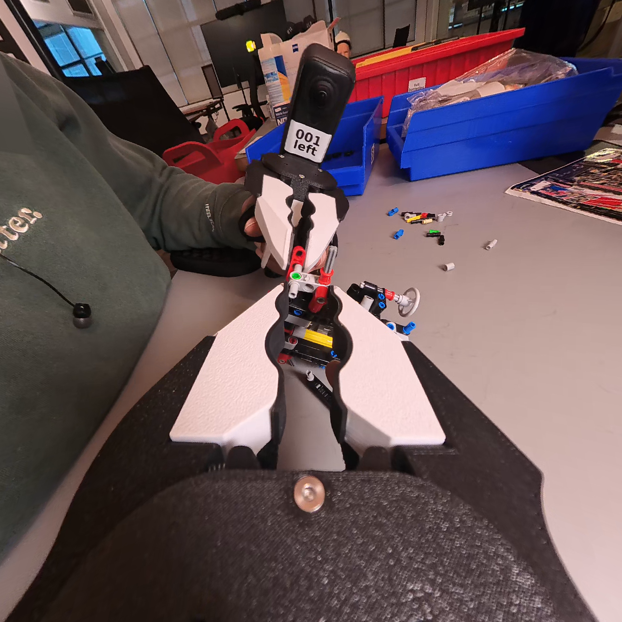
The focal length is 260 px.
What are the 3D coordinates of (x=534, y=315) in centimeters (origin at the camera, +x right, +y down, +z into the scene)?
(18.7, 0.3, 21.8)

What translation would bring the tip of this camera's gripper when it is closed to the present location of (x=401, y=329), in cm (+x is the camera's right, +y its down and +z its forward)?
(7.0, 2.9, 4.8)

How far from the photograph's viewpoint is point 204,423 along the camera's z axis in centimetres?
6.6

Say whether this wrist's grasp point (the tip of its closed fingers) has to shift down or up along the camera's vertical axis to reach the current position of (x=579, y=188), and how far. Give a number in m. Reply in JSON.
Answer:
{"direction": "up", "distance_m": 0.145}

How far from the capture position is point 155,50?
15.979 ft

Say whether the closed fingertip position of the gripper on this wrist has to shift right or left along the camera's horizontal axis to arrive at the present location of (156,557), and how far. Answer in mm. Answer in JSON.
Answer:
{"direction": "left", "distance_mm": 25}

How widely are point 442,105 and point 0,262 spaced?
1.817 feet

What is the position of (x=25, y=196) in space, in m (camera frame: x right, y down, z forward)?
(-0.247, -0.099, 0.226)

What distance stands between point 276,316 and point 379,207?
0.374 m

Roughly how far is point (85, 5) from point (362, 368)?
24.549 feet

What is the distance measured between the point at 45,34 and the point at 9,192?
252.83 inches

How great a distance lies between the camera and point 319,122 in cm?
23.1

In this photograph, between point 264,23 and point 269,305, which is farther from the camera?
point 264,23

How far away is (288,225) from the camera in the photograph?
17.1 cm

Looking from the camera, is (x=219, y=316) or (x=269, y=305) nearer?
(x=269, y=305)

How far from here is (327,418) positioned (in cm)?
19.2

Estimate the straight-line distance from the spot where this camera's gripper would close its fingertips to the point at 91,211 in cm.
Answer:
28.0

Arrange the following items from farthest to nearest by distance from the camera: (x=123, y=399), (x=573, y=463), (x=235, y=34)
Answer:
(x=235, y=34), (x=123, y=399), (x=573, y=463)

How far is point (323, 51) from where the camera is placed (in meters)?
0.196

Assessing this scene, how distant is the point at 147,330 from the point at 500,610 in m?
0.348

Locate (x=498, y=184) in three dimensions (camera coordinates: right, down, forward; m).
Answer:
(0.282, -0.190, 0.392)

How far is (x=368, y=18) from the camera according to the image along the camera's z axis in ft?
16.272

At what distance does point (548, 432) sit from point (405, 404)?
0.154 m

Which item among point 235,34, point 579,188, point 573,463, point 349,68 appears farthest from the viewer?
point 235,34

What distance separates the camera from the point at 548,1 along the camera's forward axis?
221.8cm

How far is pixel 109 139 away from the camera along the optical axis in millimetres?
336
